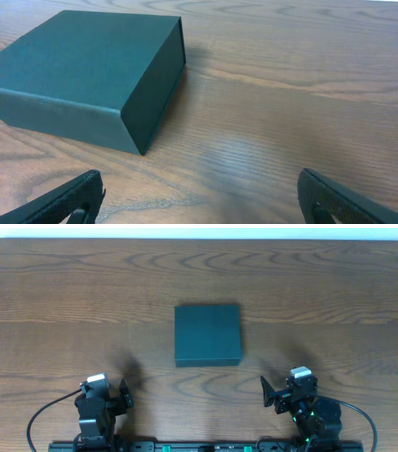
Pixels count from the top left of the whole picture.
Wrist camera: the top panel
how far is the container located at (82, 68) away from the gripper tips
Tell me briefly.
0.193 metres from the fingertips.
